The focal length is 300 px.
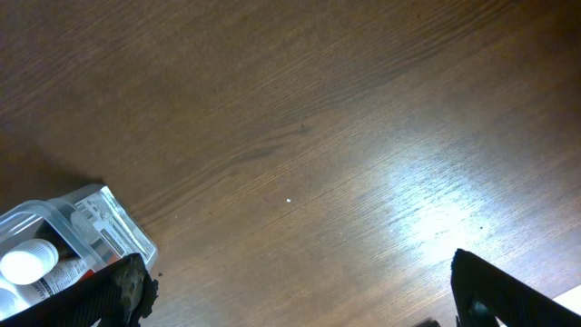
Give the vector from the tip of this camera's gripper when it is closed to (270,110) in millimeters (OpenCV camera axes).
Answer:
(-18, -92, 226)

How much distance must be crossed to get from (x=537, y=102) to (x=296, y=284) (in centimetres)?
36.0

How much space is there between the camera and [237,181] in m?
0.337

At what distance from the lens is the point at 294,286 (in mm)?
374

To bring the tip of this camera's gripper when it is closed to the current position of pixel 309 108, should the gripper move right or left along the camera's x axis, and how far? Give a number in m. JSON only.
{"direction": "right", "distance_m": 0.023}

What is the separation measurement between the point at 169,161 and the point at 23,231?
0.443 feet

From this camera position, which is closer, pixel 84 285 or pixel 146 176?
pixel 84 285

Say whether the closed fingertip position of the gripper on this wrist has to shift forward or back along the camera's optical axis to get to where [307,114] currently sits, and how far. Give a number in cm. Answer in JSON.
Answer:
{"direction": "forward", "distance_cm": 23.0}

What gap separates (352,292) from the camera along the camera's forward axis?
0.381 m

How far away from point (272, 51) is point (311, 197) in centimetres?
16.8

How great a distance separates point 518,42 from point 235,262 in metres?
0.409

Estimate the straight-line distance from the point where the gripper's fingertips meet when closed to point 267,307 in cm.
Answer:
32.3

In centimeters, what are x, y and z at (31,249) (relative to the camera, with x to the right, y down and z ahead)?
(-19.7, 6.7, 22.4)

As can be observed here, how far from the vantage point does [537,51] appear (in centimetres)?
32.4

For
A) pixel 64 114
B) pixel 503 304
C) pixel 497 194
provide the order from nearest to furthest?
pixel 503 304
pixel 64 114
pixel 497 194

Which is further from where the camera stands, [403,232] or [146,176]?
[403,232]

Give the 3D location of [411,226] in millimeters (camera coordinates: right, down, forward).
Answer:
(154, 79, 364)

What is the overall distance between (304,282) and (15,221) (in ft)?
0.971

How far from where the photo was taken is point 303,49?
0.308 meters

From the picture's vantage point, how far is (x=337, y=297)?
1.251 feet

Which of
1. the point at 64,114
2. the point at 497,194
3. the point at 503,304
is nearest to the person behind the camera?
the point at 503,304

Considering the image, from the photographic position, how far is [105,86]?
0.998ft

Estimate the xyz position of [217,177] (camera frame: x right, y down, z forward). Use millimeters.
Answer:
(-80, 17, 334)

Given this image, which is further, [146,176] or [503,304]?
[146,176]

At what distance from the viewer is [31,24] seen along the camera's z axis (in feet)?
0.942

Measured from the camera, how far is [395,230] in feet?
1.194

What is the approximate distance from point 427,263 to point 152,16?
427 millimetres
